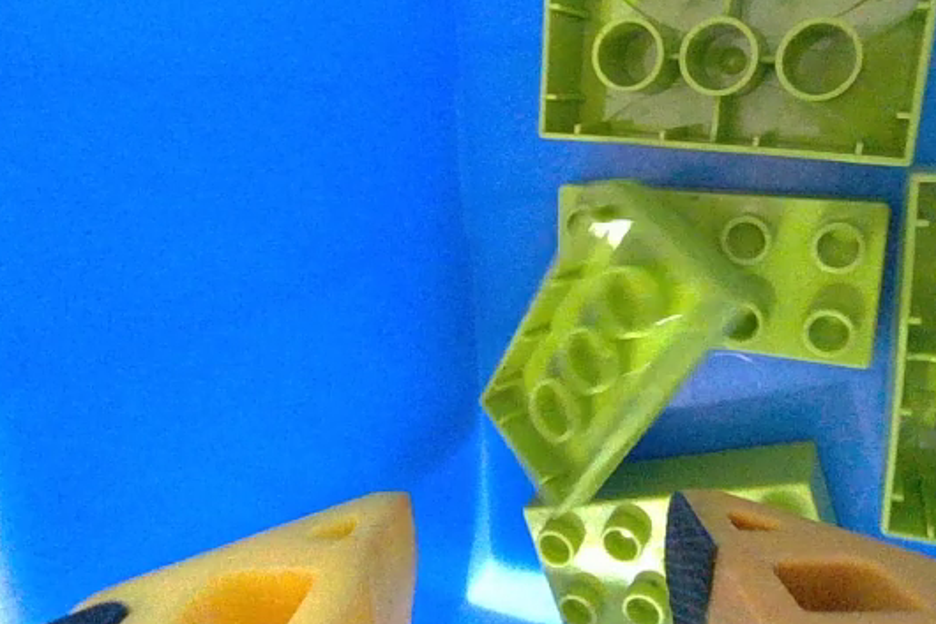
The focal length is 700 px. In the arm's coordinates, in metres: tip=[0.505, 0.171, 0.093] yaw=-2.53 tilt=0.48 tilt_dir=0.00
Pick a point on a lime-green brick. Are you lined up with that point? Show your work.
Lime-green brick: pixel (740, 53)
Spot straight below the gripper: (626, 415)
Gap right in the picture ≈ 0.016 m
Gap up in the picture ≈ 0.066 m
Picture right, in the arm's axes = (cos(yaw), sin(yaw)) = (cos(-2.53), sin(-2.53)) = (-0.819, -0.574)
Picture up, in the arm's axes = (-sin(yaw), cos(yaw)) = (0.574, -0.819)
Move = gap right × picture right + gap up × picture up = 0.016 × (-0.819, -0.574) + 0.066 × (0.574, -0.819) = (0.025, -0.063) m
Target = tip + move = (0.505, 0.171) + (0.025, -0.063) = (0.530, 0.108) m
Distance to move = √(0.025² + (-0.063)²) = 0.068 m
Lined up (within 0.02 m)? 0.068 ≥ 0.02, so no
